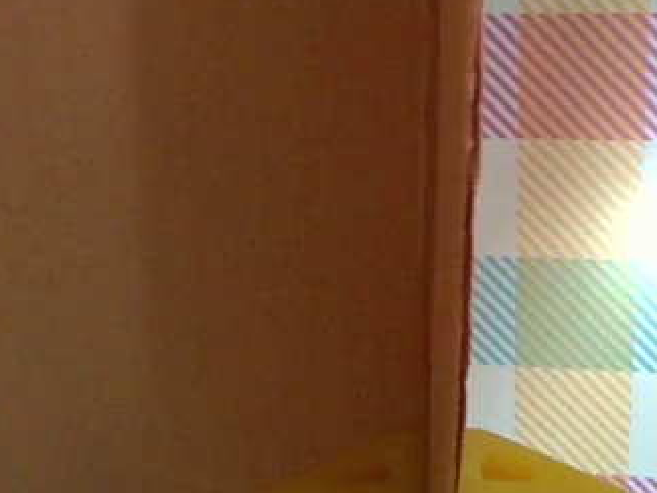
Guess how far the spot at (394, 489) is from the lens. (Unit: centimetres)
Somewhere near 8 centimetres.

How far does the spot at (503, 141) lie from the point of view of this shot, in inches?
About 22 inches.

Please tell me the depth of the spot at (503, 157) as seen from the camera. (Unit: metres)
0.56 metres.

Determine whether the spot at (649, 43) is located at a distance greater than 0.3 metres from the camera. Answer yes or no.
yes

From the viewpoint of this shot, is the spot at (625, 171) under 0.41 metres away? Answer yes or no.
no

